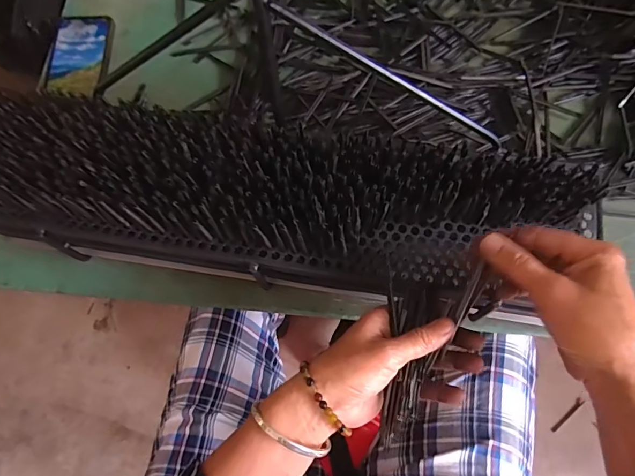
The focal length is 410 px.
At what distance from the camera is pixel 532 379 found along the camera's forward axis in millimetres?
479

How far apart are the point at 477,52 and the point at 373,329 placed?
41.3 cm

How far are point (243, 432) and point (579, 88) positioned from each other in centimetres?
54.4

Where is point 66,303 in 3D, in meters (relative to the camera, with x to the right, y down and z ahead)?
(-0.658, 0.173, 1.092)

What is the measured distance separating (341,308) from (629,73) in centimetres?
44.5

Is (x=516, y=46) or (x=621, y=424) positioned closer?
(x=621, y=424)

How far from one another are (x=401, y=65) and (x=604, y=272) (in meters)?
0.38

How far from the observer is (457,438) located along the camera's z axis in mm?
435

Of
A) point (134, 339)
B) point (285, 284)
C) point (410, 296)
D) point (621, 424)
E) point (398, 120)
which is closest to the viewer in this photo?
point (621, 424)

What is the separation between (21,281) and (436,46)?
0.57 m

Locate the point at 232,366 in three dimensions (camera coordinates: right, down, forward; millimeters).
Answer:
(-102, 157, 498)

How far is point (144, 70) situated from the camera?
0.56m

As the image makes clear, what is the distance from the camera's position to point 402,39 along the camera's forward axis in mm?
538

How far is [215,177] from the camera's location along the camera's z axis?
1.192 ft

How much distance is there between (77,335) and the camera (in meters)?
1.08

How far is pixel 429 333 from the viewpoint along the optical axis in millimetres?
305

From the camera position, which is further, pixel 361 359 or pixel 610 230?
pixel 610 230

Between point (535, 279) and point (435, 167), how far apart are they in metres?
0.13

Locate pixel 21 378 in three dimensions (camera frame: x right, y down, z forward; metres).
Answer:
(-0.757, 0.363, 1.063)

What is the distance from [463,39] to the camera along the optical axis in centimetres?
54.0

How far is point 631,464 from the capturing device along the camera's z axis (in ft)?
0.80

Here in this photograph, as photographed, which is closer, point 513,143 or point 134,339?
point 513,143

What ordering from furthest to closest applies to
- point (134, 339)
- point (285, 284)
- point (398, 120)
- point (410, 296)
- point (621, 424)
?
point (134, 339)
point (398, 120)
point (285, 284)
point (410, 296)
point (621, 424)
